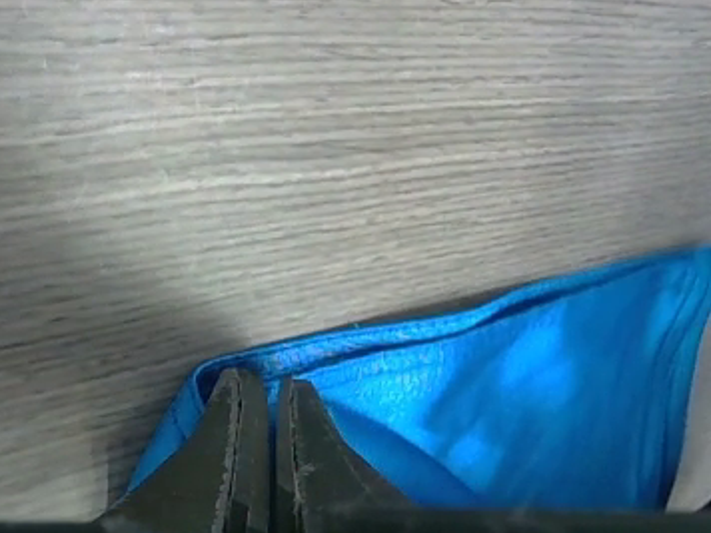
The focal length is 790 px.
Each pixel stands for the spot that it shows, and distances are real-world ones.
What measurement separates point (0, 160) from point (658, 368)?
0.699ft

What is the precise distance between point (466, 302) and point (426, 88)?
5.6 centimetres

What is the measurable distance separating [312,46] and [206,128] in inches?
0.96

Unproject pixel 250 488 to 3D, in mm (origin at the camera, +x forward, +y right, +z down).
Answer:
(88, -12, 25)

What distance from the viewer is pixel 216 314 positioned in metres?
0.14

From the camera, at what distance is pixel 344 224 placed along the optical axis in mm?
157

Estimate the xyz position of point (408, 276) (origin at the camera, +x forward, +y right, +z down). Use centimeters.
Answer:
(17.3, 1.1, 0.2)

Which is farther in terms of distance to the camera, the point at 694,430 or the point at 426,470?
the point at 694,430

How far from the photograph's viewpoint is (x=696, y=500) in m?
0.33

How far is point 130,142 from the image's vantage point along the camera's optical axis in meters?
0.12

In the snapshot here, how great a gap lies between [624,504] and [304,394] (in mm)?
182

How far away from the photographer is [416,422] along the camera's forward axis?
18.8 centimetres

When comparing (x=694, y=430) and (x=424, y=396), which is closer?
(x=424, y=396)

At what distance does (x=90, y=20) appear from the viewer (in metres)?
0.11

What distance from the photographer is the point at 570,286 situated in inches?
8.39

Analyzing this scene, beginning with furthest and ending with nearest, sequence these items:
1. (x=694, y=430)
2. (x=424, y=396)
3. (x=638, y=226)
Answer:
(x=694, y=430) > (x=638, y=226) > (x=424, y=396)

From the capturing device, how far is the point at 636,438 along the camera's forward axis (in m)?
0.26

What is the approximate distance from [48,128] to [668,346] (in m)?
0.21

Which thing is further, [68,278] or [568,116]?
[568,116]

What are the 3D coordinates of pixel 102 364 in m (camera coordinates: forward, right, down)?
(0.132, -0.044, 0.017)

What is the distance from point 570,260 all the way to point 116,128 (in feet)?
0.43

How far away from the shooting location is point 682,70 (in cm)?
21.3

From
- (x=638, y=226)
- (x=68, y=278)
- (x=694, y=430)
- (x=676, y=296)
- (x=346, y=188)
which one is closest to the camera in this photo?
(x=68, y=278)
